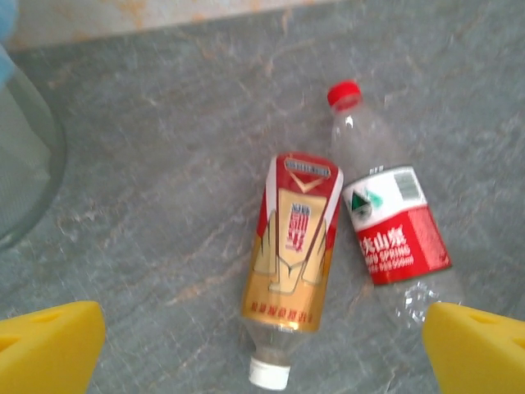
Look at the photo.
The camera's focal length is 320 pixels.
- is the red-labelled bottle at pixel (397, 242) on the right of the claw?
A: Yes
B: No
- A: Yes
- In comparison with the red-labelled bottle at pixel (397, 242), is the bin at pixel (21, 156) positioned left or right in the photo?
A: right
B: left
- B: left
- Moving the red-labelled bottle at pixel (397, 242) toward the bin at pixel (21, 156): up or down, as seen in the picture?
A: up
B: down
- A: up
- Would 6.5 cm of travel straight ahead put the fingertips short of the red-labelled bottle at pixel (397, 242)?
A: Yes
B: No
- A: Yes
